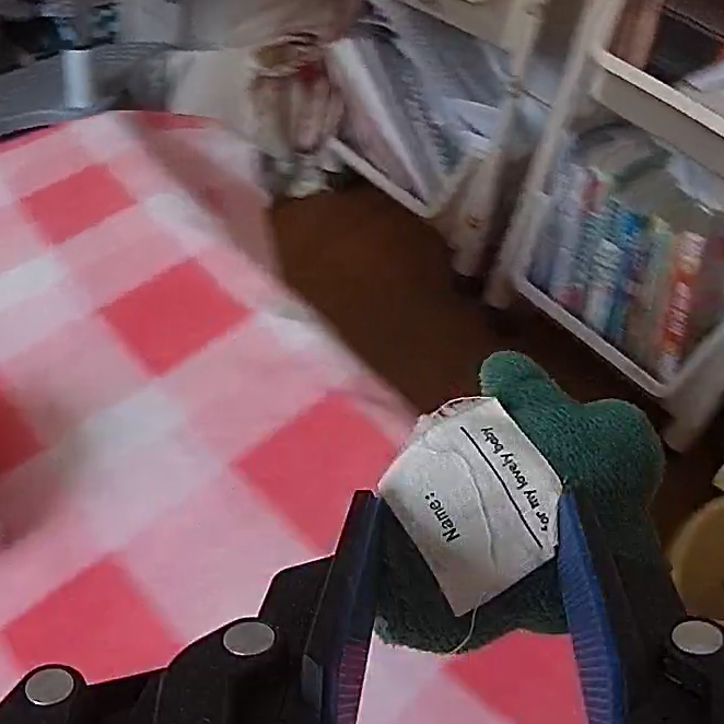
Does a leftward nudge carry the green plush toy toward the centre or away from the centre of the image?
toward the centre
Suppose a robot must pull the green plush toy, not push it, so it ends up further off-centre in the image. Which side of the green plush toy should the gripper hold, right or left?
right
